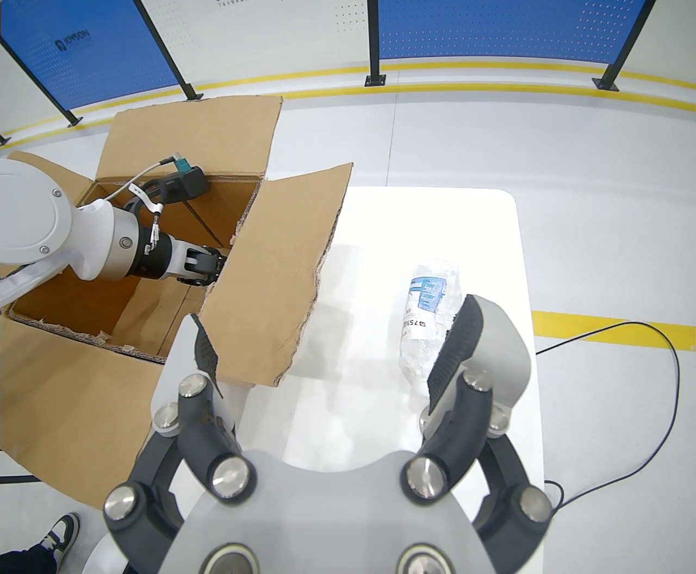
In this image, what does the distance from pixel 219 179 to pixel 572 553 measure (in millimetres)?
1188

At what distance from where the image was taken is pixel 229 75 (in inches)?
77.14

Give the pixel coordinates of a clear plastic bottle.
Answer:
[429, 294]

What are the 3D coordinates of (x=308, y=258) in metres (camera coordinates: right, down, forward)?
(-0.033, -0.024, 0.237)

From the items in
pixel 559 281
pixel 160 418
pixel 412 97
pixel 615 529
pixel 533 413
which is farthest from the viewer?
pixel 412 97

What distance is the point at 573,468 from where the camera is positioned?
71.8cm

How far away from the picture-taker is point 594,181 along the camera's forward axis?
1214 mm

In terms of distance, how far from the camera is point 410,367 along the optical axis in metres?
0.337

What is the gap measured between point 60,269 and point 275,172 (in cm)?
144.1

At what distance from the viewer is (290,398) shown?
0.359 m

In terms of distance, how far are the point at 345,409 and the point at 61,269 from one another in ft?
1.129

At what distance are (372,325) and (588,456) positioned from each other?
875mm

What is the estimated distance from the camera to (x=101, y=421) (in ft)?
0.704

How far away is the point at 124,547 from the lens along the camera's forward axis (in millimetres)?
53

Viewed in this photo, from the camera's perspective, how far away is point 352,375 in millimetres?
361

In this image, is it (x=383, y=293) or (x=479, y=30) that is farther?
(x=479, y=30)

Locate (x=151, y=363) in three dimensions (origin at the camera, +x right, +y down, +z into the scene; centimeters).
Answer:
(-17.5, 7.0, 23.4)

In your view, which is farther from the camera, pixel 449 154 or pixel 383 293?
pixel 449 154
